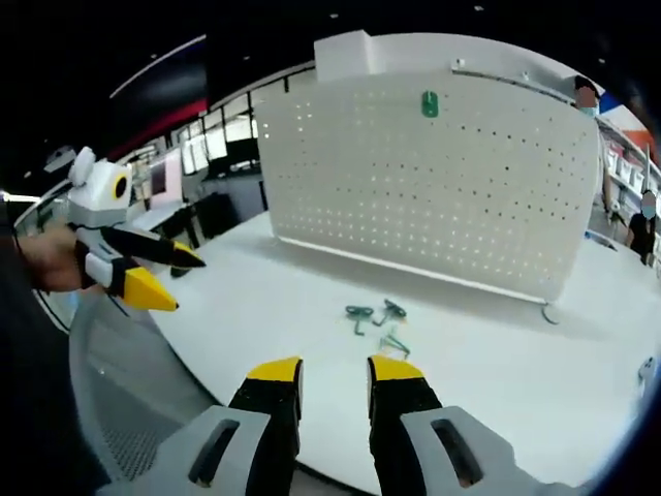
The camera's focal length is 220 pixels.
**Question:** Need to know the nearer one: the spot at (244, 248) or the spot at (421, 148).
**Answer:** The spot at (421, 148).

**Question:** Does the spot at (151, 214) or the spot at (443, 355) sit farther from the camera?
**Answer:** The spot at (151, 214).

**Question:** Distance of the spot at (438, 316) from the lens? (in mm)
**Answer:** 314 millimetres.

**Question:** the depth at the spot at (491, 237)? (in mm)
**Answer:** 305 millimetres.

